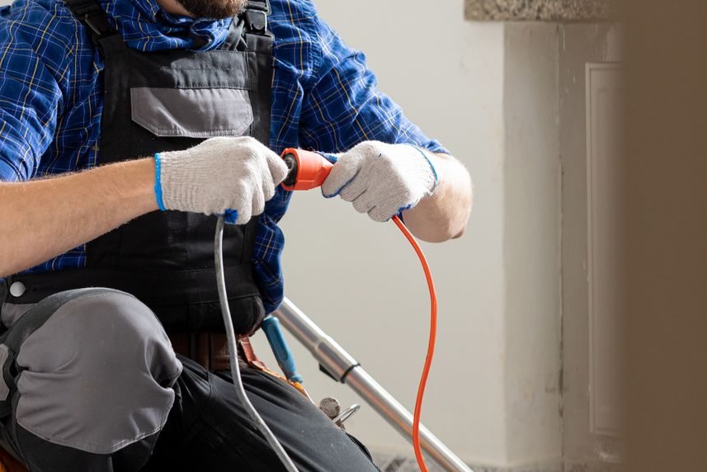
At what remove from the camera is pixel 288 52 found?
6.67 feet

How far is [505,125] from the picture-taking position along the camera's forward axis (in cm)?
263

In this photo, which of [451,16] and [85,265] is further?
[451,16]

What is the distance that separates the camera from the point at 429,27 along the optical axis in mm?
2711

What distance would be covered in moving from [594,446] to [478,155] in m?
0.81

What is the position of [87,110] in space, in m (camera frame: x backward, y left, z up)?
(-1.87, 0.33, 0.16)

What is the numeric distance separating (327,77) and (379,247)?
0.77 metres

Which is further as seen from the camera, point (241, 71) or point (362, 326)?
point (362, 326)

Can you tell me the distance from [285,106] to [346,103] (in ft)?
0.28

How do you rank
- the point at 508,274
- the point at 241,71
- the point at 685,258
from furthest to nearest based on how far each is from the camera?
the point at 508,274 → the point at 241,71 → the point at 685,258

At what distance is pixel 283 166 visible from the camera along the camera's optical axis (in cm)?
171

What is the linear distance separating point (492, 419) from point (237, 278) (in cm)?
85

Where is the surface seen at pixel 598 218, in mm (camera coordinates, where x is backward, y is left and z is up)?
(-2588, -415, 30)

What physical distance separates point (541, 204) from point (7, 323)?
113 centimetres

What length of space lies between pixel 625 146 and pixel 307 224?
2356 mm

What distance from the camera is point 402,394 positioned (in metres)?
2.78

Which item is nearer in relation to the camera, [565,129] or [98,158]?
[98,158]

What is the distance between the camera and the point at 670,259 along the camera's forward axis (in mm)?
566

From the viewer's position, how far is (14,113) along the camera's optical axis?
1.77 meters

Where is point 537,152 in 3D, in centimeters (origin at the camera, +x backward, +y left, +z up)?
(-269, -32, 15)

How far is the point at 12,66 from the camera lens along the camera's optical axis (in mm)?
1785

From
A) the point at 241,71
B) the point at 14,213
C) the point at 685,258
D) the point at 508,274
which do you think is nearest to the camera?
the point at 685,258

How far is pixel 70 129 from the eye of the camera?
1869 mm
